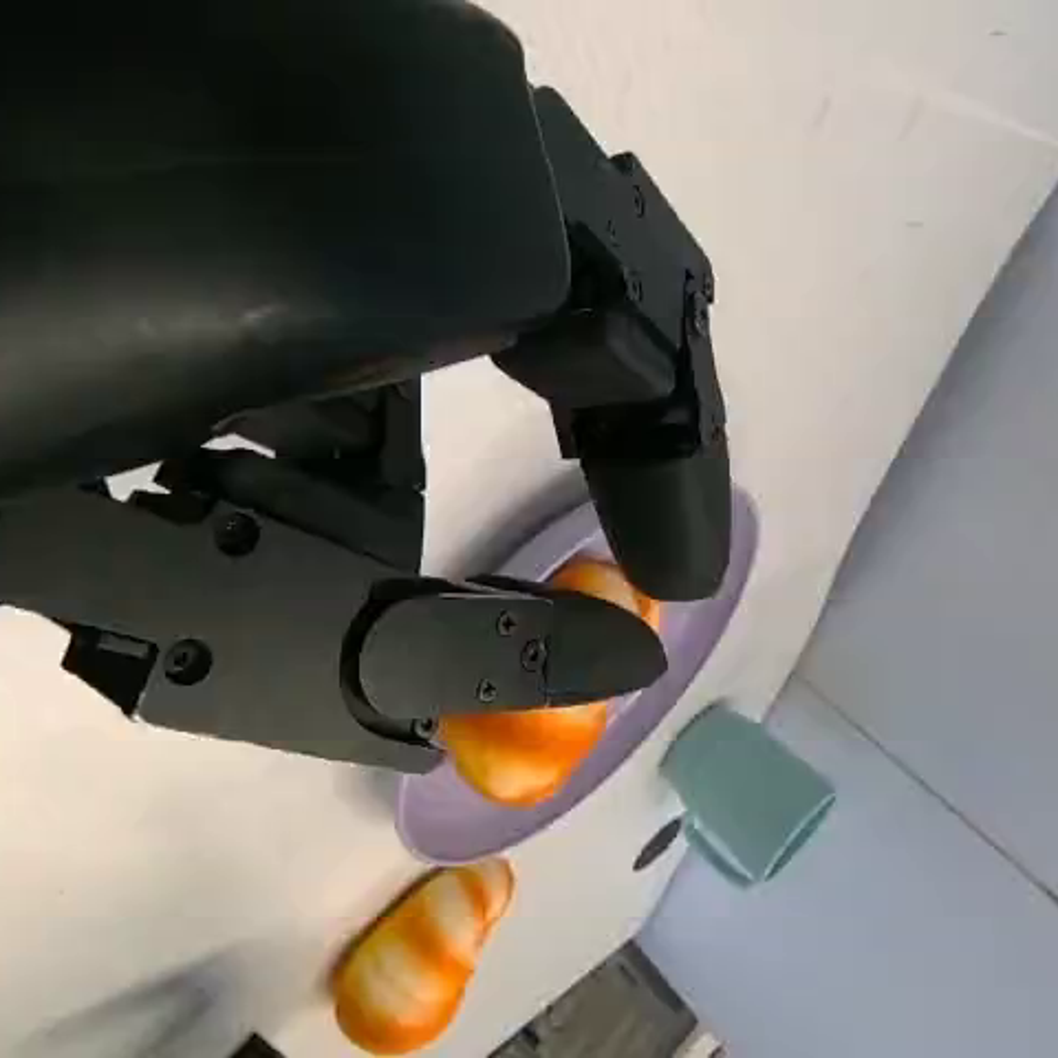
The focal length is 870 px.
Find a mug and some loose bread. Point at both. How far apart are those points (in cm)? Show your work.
Mug: at (748, 799), depth: about 51.8 cm
Loose bread: at (415, 959), depth: about 38.3 cm
Offset in the image plane: about 17.6 cm
Depth offset = 51.8 - 38.3 = 13.5 cm
Distance = sqrt(offset in the image plane^2 + depth offset^2) = sqrt(17.6^2 + 13.5^2) = 22.2 cm
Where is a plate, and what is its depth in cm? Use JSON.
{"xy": [695, 662], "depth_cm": 42.1}
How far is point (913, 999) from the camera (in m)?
0.62
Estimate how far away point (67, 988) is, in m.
0.27
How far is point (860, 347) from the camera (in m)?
0.41
